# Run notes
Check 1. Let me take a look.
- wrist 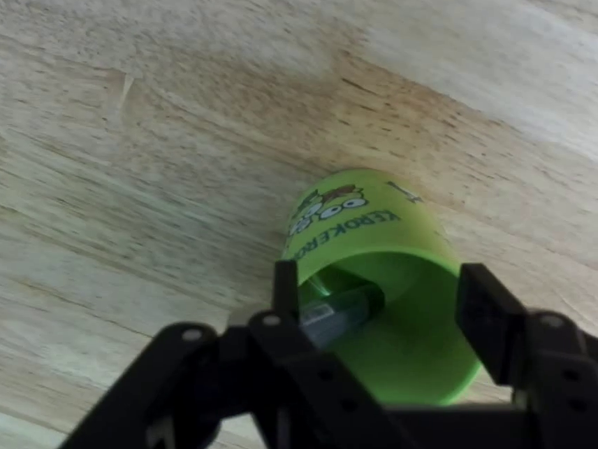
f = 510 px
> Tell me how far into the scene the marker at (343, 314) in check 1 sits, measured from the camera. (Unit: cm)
26.6 centimetres
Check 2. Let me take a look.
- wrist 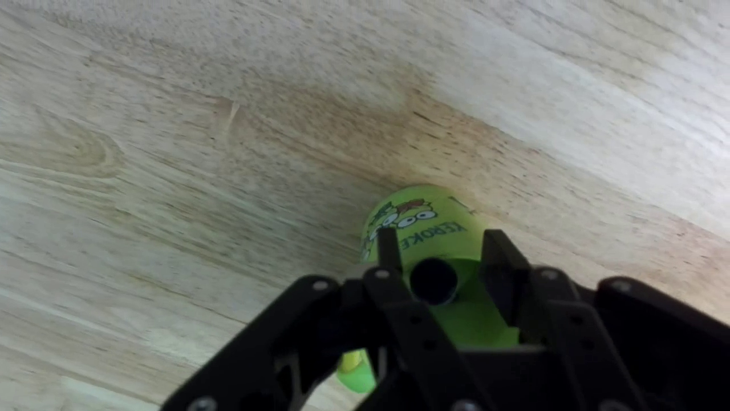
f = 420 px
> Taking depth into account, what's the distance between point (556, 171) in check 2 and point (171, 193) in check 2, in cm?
24.6 centimetres
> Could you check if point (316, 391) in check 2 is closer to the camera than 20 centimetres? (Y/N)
N
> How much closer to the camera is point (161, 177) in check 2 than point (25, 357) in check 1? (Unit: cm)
6.3 centimetres
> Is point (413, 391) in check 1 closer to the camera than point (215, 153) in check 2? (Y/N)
Y
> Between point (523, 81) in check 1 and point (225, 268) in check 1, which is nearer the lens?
point (523, 81) in check 1
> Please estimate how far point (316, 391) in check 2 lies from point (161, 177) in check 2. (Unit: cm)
20.1 centimetres
